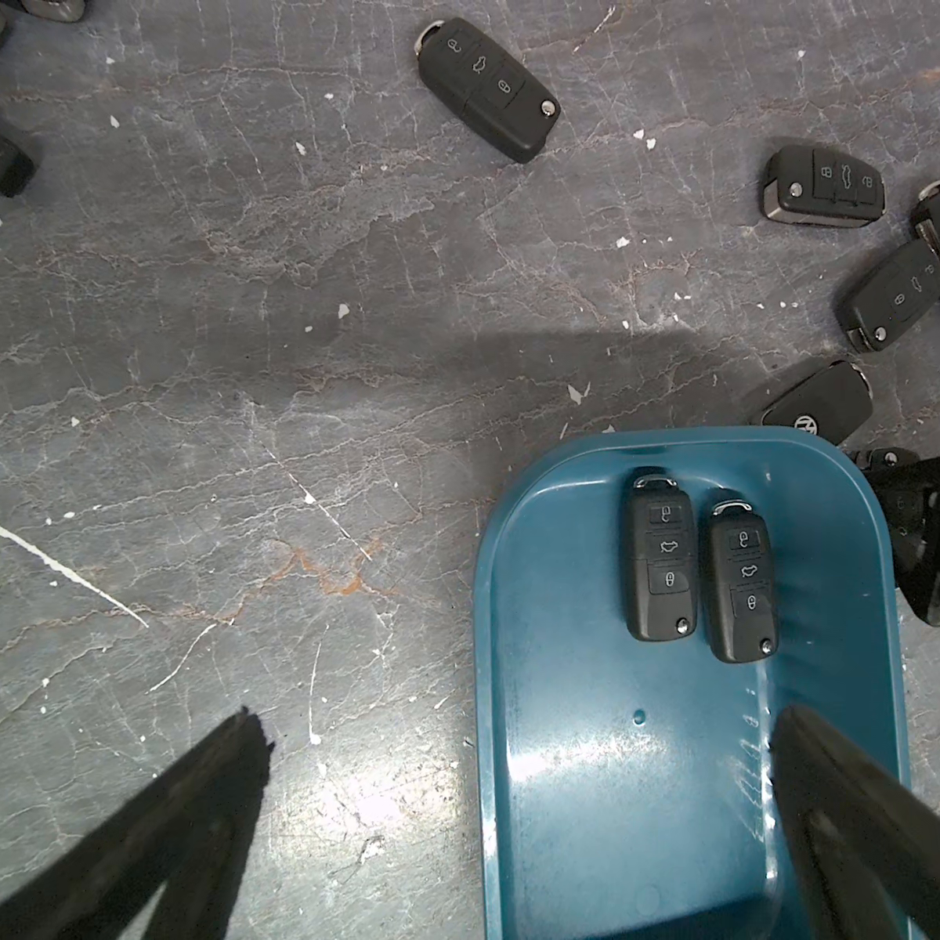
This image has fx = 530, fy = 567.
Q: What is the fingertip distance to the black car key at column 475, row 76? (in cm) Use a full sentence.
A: The black car key at column 475, row 76 is located 24.7 cm from the end effector's fingertips.
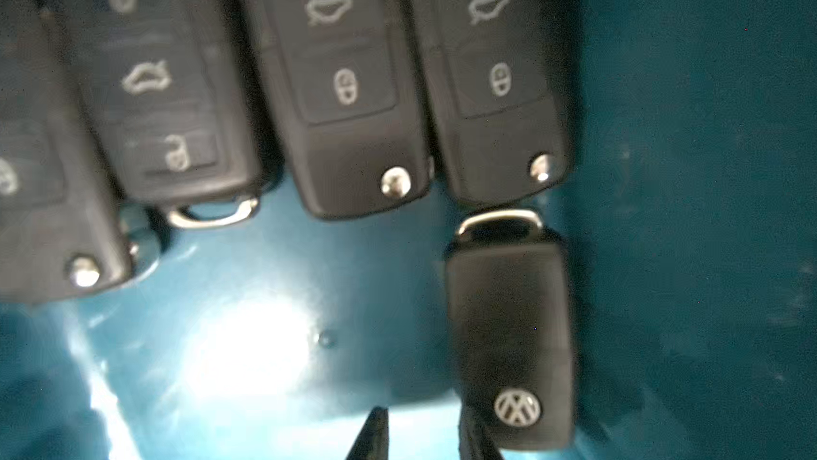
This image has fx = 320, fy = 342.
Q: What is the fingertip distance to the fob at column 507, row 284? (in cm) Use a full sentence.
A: The fob at column 507, row 284 is located 4.6 cm from the end effector's fingertips.
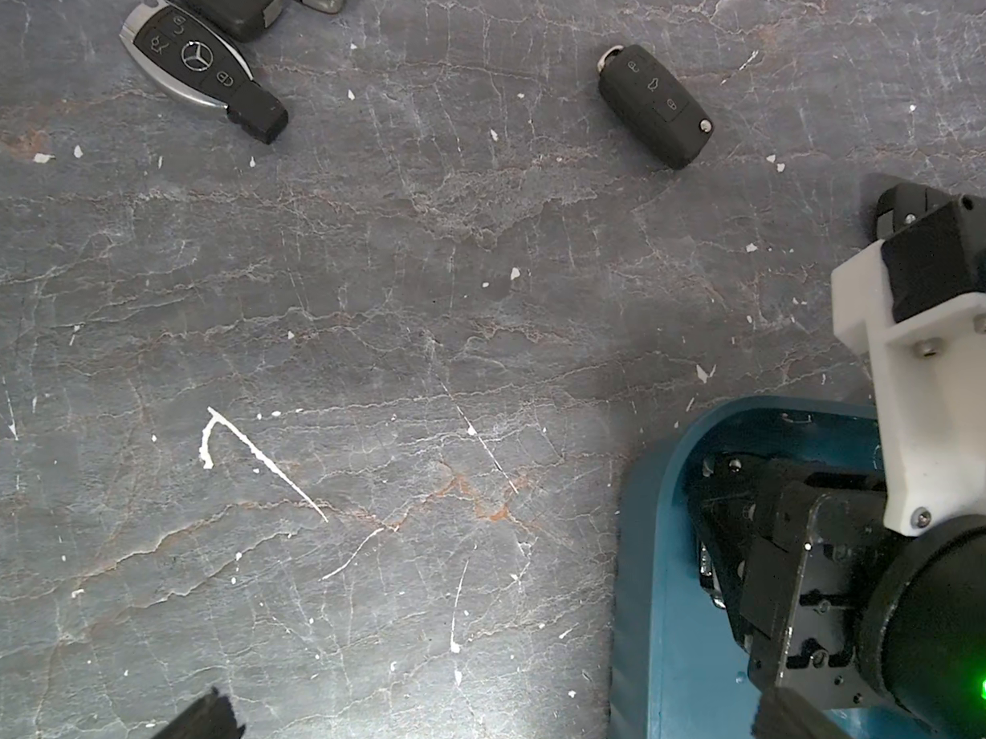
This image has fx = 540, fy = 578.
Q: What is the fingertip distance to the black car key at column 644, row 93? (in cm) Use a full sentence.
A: The black car key at column 644, row 93 is located 29.0 cm from the end effector's fingertips.
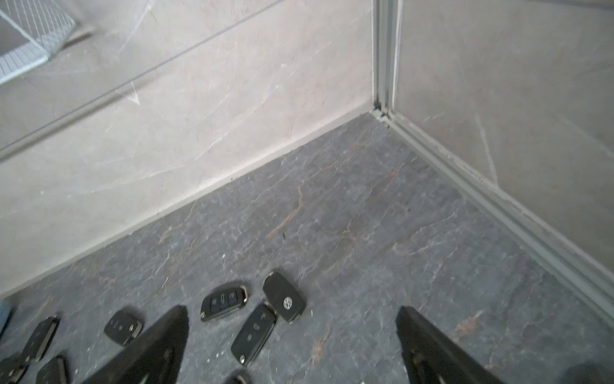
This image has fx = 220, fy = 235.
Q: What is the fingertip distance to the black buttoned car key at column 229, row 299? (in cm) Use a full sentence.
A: The black buttoned car key at column 229, row 299 is located 24.5 cm from the end effector's fingertips.
